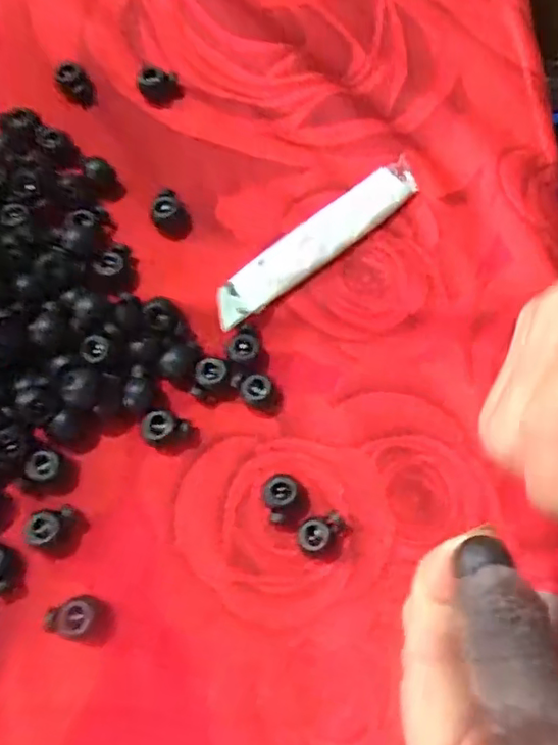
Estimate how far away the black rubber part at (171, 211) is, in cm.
28.1
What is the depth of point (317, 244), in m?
0.28
